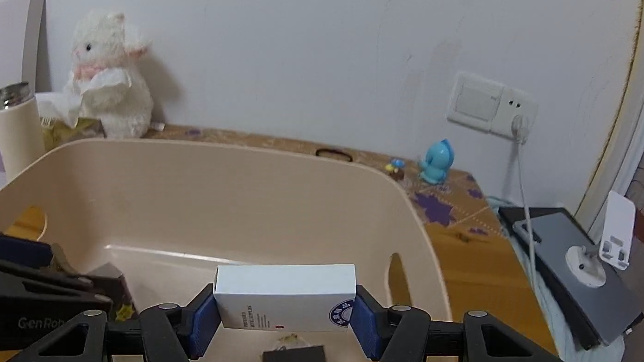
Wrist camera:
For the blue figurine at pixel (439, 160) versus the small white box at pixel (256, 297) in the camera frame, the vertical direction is up.
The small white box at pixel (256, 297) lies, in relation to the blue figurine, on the left side of it in the image.
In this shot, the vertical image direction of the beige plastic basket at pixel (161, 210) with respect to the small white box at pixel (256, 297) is up.
